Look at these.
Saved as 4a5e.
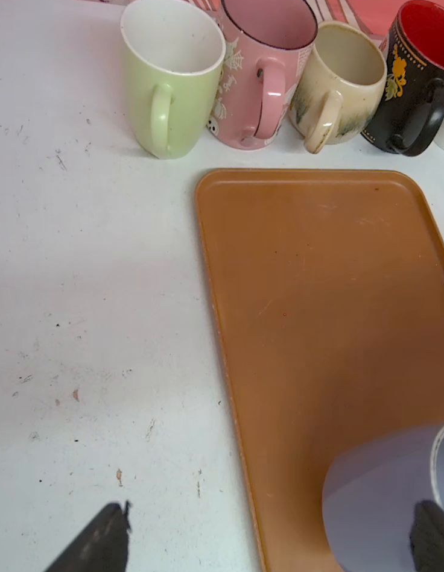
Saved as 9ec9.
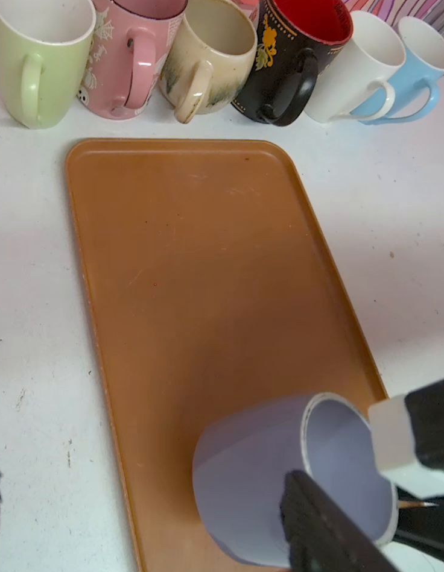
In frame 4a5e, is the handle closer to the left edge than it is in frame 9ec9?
no
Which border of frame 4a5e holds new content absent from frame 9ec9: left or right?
left
